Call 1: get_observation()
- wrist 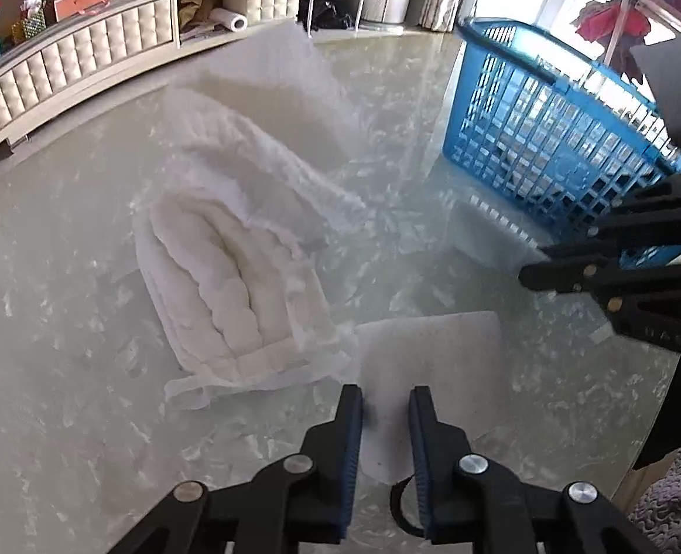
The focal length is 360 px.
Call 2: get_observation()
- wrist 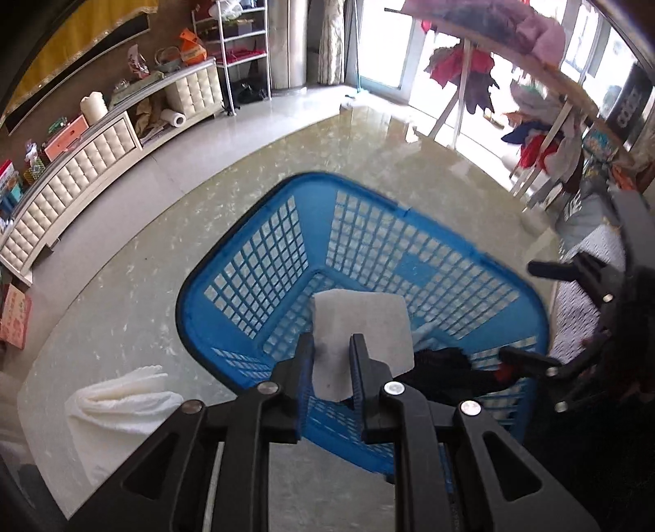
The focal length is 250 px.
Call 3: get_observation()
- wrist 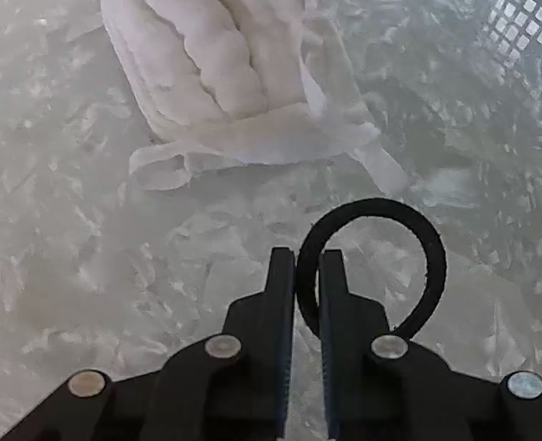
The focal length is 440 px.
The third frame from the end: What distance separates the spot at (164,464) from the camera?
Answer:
The camera is separated from the spot at (164,464) by 15.7 cm.
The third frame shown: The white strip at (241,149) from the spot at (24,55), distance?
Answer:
Measured in 3D, the distance from the white strip at (241,149) to the spot at (24,55) is 14.6 cm.
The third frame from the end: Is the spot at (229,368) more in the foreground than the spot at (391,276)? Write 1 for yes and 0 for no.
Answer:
1
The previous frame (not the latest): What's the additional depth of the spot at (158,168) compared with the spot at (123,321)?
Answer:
The spot at (158,168) sits deeper in the scene than the spot at (123,321), by 76.0 cm.
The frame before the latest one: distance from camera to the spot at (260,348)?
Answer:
The spot at (260,348) has a depth from the camera of 25.6 cm.
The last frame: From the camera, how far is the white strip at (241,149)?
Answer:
The range from the camera to the white strip at (241,149) is 16.6 cm.
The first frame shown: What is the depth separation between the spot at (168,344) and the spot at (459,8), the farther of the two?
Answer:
The distance from the camera to the spot at (459,8) exceeds that to the spot at (168,344) by 141.2 cm.
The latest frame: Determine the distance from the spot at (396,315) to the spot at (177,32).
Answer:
Straight-line distance, the spot at (396,315) to the spot at (177,32): 15.5 cm.
